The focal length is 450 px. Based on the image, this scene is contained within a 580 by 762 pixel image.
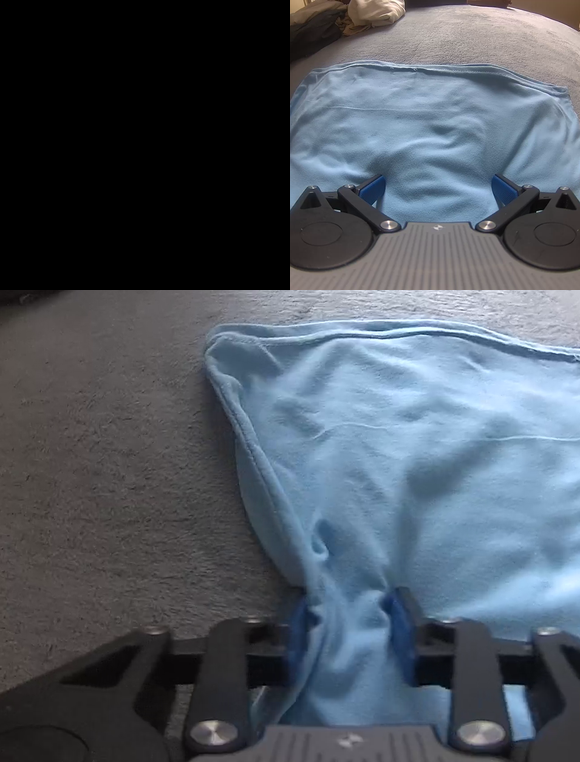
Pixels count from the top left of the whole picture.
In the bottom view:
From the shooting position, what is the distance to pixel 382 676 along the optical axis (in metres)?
0.139

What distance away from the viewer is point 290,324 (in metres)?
0.282

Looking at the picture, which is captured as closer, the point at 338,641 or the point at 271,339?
the point at 338,641

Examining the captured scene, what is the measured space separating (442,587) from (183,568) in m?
0.099

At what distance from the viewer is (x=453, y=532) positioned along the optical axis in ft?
0.576

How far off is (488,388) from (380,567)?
0.141 meters

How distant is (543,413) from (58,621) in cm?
26.1

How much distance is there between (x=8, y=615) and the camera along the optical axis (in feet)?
0.517

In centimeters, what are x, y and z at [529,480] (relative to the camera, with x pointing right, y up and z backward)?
(11.3, 2.0, -19.2)

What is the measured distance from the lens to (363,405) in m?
0.214

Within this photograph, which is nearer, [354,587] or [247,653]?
[247,653]

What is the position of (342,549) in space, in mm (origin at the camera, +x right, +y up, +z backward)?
(19, -9, -164)

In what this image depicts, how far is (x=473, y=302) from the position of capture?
31.9 cm

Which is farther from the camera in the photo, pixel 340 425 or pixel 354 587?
pixel 340 425

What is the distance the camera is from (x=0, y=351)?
0.269m

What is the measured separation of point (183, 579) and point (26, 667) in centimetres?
7.4

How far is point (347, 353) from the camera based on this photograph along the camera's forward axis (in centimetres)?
23.8
